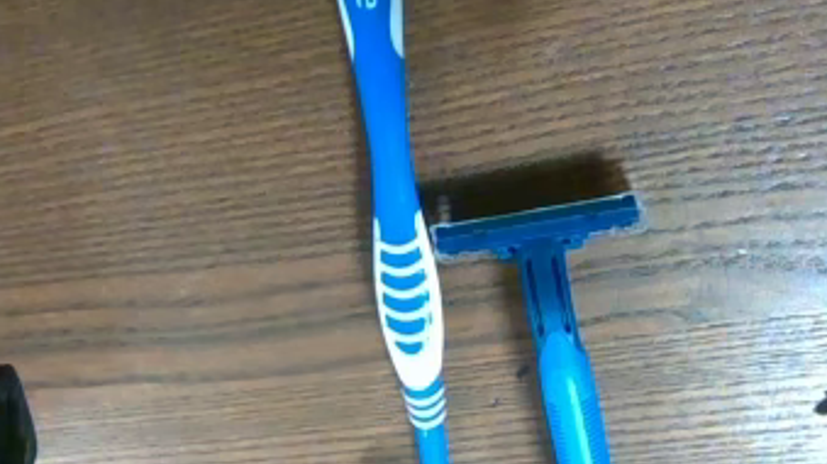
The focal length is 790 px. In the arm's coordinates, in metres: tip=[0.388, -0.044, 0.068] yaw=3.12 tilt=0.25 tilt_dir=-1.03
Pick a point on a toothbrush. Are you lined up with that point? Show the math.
Toothbrush: at (411, 279)
Going straight down, the gripper lands at: (453, 223)
Error right in the image ≈ -0.008 m
Error up in the image ≈ -0.012 m
Image right, in the arm's axes = (cos(yaw), sin(yaw)) = (cos(3.12), sin(3.12)) = (-1.000, 0.022)
Image up, in the arm's axes = (-sin(yaw), cos(yaw)) = (-0.022, -1.000)
Move = error right * image right + error up * image up = -0.008 * (-1.000, 0.022) + (-0.012) * (-0.022, -1.000) = (0.008, 0.012) m
Goal = tip + move = (0.388, -0.044) + (0.008, 0.012) = (0.396, -0.032) m
Length of the move = sqrt(0.008^2 + 0.012^2) = 0.014 m
Lined up (within 0.02 m)? 0.014 < 0.02, so yes
